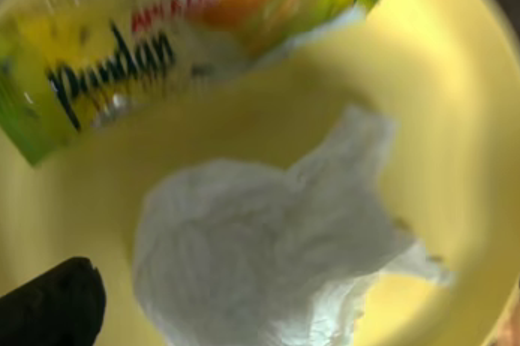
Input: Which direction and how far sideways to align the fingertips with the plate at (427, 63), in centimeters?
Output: right 4.5
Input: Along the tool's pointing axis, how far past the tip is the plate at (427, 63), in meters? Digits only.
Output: 0.101
